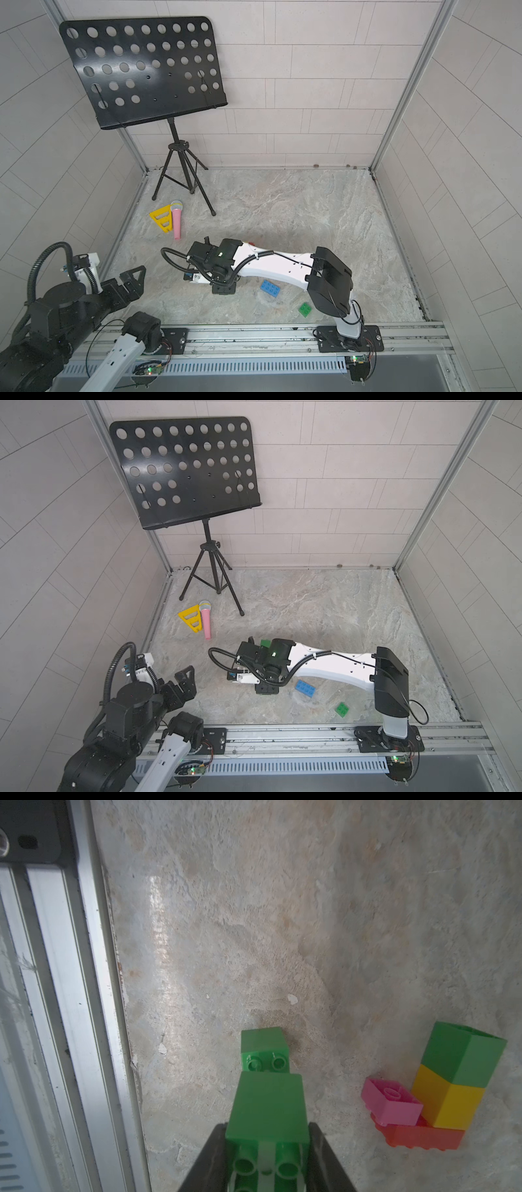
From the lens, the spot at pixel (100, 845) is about 150 mm away.
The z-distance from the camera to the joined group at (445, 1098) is 168 mm.
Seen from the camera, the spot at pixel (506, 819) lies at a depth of 167 mm.
